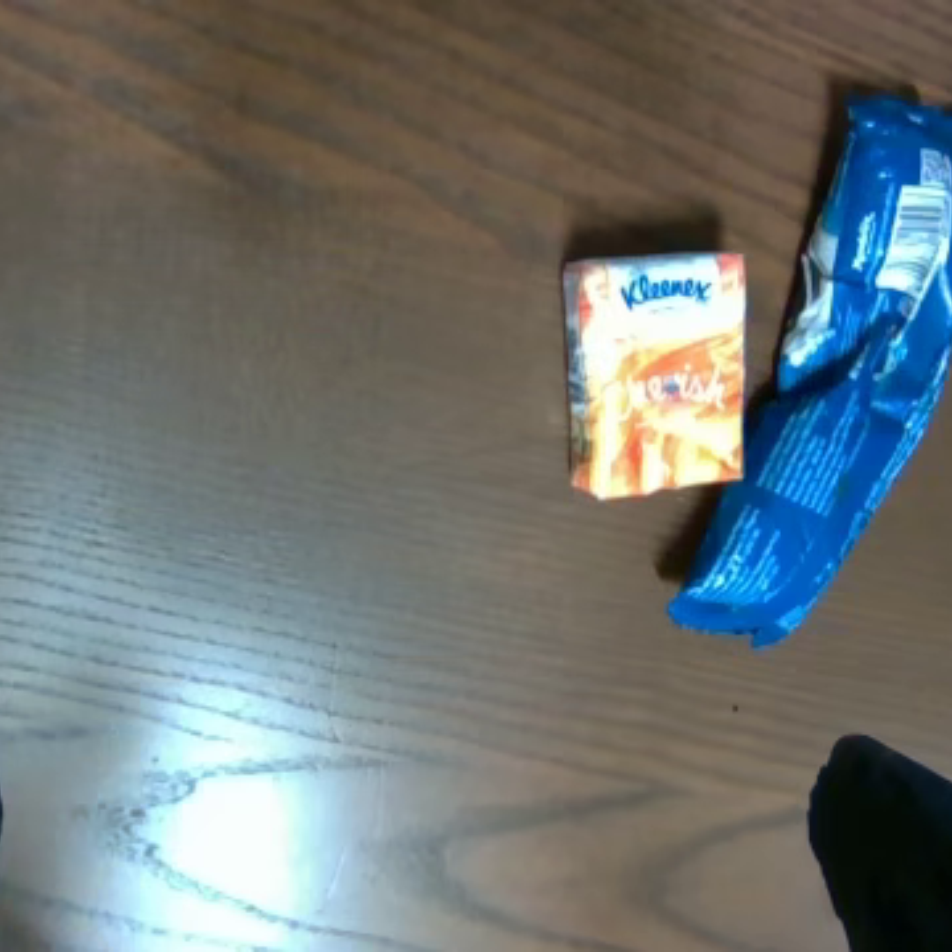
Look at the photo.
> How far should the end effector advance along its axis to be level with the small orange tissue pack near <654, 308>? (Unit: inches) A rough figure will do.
about 7 in
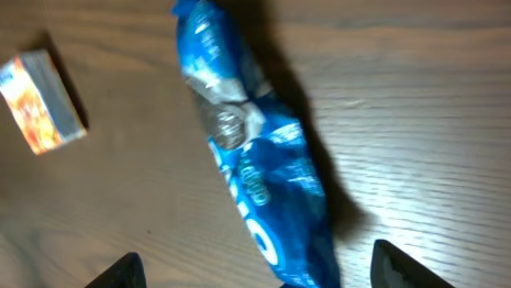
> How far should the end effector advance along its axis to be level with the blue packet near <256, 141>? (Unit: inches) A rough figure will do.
about 4 in
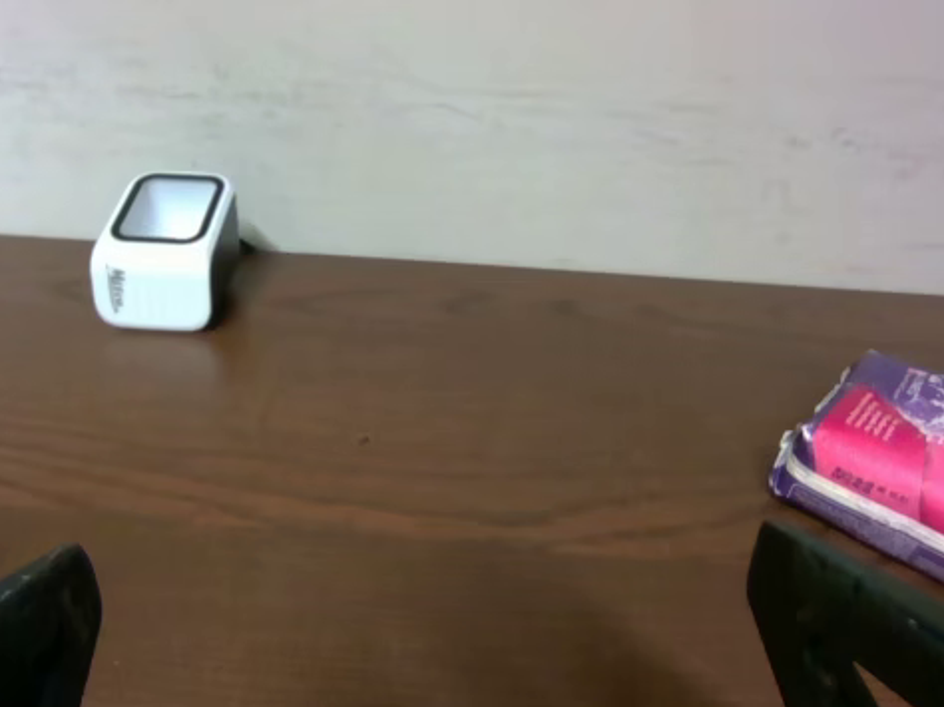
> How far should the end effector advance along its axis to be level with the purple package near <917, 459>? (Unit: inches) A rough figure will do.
about 7 in
